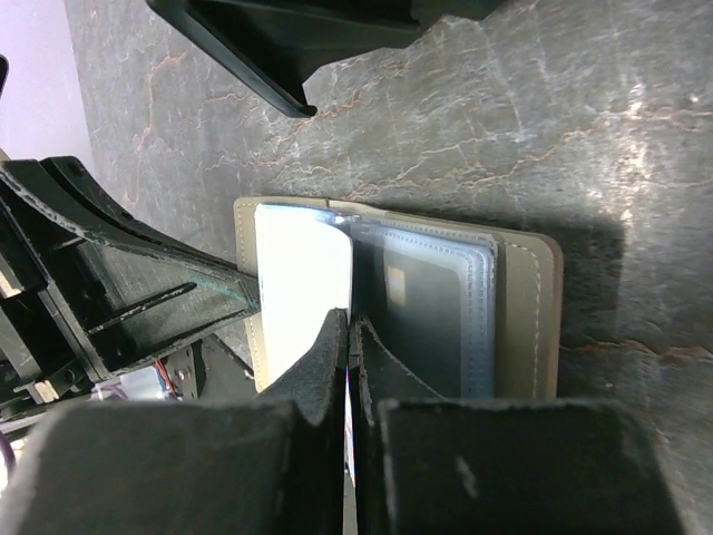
<question>Should the end effector go left or right so it's aligned with the dark grey card at (425, 311)?</question>
<answer>right</answer>
